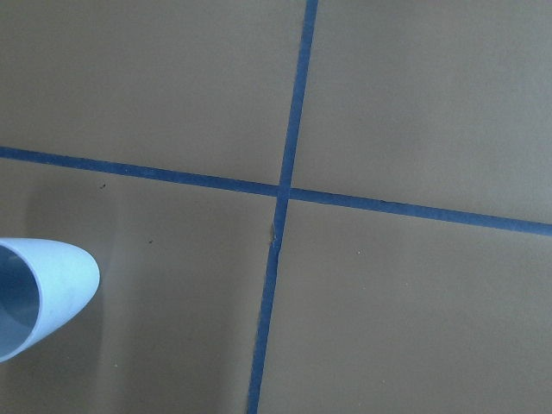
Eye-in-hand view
| the spot at pixel (72, 387) z distance from camera | 35.1 cm |
| viewer distance to the spot at pixel (149, 172) | 35.5 cm |
| camera-to-spot at pixel (290, 226) distance | 35.3 cm |
| spatial distance the spot at pixel (149, 172) to the spot at pixel (407, 333) | 26.8 cm |
| the spot at pixel (412, 48) distance from viewpoint | 35.6 cm |
| depth of the spot at pixel (409, 313) | 35.0 cm |
| 3D distance between the spot at pixel (290, 226) and the spot at pixel (409, 313) | 12.9 cm |
